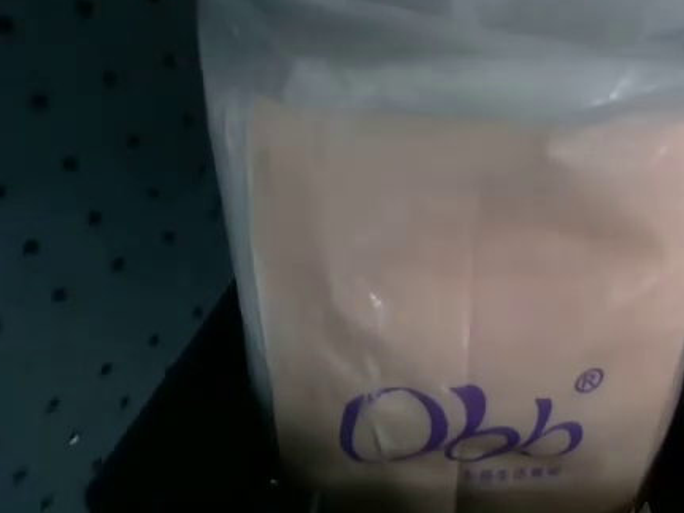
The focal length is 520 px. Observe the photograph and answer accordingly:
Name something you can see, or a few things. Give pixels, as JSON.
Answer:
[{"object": "pack", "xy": [478, 302]}]

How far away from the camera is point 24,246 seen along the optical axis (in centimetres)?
22.9

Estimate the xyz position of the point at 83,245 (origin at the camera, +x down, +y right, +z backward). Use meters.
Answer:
(-0.005, -0.110, -0.241)

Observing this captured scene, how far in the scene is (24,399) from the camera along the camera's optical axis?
9.86 inches

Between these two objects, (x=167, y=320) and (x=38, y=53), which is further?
(x=167, y=320)

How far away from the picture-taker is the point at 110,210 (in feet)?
0.798

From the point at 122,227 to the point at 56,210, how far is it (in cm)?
2.8

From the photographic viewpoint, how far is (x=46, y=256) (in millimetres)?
232

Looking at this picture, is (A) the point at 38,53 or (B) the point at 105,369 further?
(B) the point at 105,369

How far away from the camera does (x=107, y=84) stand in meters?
0.222

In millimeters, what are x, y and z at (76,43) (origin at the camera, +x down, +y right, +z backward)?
(-79, -97, -209)

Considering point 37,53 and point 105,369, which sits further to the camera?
point 105,369

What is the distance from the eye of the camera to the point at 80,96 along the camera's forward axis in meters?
0.217

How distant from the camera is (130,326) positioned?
0.895 ft

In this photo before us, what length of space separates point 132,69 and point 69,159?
0.147 feet

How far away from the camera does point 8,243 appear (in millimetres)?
221

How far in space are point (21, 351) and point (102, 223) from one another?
6.4 centimetres

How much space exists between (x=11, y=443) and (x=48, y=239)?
9.8 centimetres
